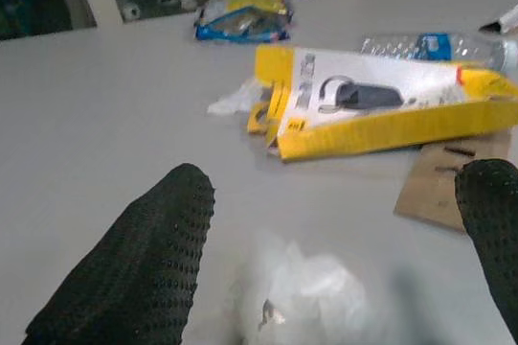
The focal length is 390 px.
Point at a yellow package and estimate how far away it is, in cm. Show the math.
Location: (337, 103)
Edge pixels: (269, 101), (517, 124)
Size in pixels = sqrt((517 - 269)^2 + (124 - 101)^2) = 249 px
Real size ≈ 19.2 cm
Distance from the camera = focal length * real size / size in pixels = 390 * 19.2 / 249 = 30.1 cm
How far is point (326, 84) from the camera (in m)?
0.336
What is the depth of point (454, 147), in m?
0.290
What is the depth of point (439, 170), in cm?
27.4
